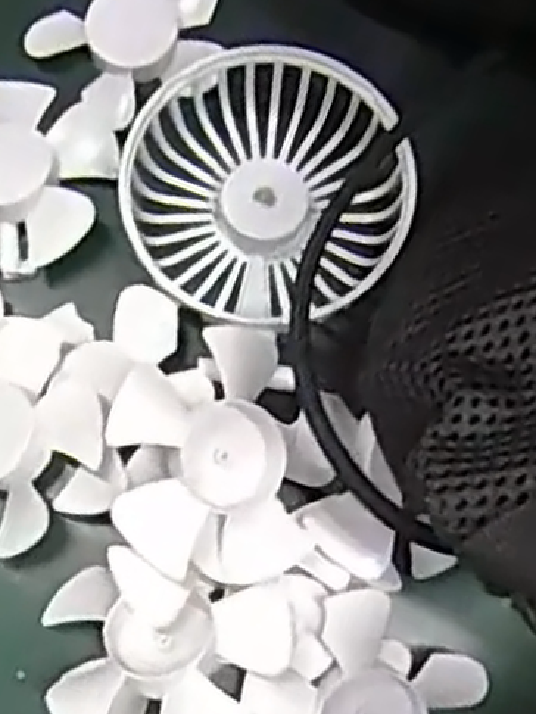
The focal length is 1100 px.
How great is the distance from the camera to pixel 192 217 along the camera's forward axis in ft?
1.206

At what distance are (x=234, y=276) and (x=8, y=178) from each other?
80 millimetres

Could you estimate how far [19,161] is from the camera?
1.171 ft

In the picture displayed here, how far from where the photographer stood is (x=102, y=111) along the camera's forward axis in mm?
366

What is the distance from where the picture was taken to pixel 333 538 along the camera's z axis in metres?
0.328

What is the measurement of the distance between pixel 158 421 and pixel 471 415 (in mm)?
94

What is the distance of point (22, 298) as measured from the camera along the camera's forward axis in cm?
36.6

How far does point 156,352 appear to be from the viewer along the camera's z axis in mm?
344

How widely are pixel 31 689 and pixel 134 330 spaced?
11.4cm

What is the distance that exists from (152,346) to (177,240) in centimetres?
4.2

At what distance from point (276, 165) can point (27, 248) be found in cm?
8.7

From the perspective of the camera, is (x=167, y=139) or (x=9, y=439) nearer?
(x=9, y=439)

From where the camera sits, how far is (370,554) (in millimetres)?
327

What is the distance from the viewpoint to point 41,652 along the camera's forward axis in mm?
338

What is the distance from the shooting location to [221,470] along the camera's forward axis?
1.059 feet

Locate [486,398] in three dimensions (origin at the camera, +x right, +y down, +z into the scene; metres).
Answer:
(0.049, 0.009, 0.252)

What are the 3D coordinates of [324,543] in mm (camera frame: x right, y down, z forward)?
(16, 55, 327)

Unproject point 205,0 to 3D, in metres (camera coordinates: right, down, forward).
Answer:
(-0.021, -0.122, 0.373)

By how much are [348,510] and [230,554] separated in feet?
0.126
